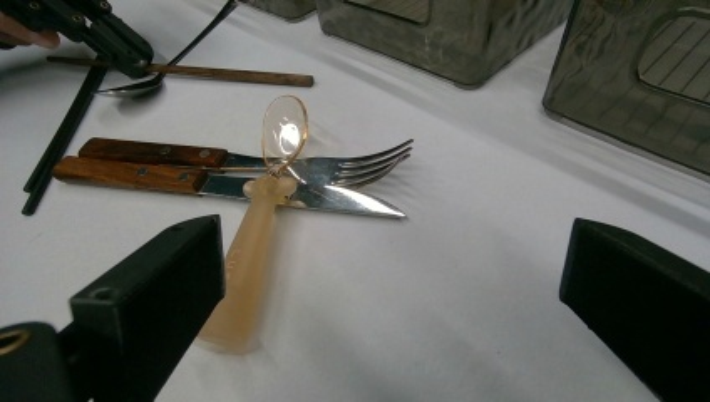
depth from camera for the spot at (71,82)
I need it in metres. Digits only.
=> 0.300
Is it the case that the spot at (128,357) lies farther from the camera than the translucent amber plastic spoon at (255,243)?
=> no
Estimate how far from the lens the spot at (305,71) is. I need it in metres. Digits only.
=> 0.261
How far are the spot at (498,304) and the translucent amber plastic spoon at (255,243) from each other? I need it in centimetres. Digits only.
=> 9.9
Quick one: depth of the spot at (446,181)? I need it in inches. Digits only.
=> 7.0
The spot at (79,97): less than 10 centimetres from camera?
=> no
